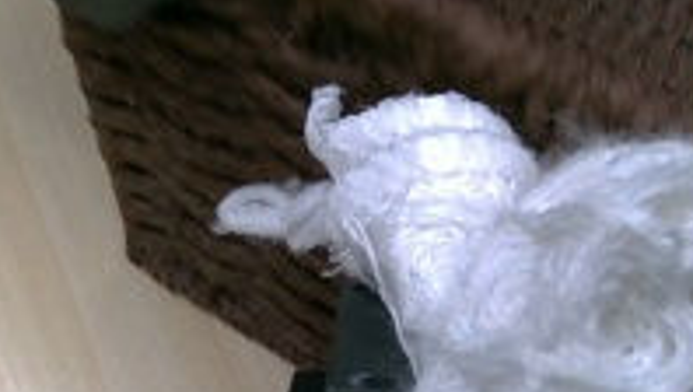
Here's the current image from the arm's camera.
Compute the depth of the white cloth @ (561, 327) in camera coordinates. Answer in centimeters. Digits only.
6.5

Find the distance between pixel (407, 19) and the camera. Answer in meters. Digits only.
0.089

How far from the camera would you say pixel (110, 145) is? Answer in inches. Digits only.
6.8

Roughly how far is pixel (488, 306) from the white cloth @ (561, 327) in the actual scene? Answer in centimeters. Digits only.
0.7

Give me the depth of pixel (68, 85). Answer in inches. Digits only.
9.9

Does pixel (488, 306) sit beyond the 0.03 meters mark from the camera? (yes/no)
Yes.

